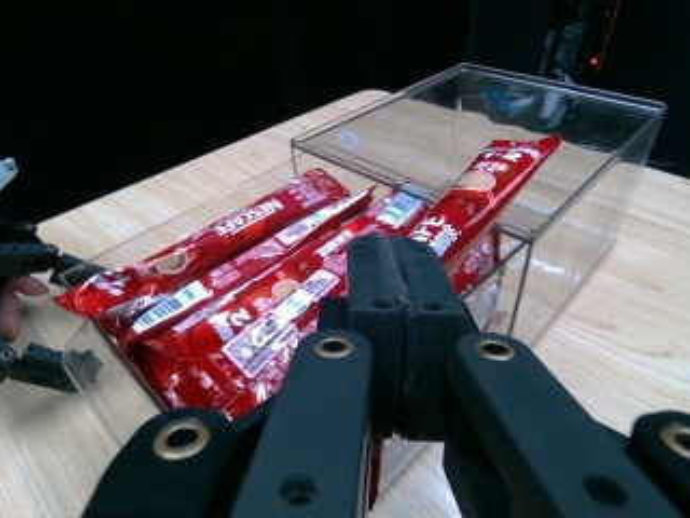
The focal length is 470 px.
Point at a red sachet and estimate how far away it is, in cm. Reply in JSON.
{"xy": [121, 290], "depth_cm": 19.7}
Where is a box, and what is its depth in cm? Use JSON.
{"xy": [415, 137], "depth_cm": 37.0}
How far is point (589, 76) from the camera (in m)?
1.686
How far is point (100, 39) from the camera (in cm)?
85.5
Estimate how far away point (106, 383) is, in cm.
17.5
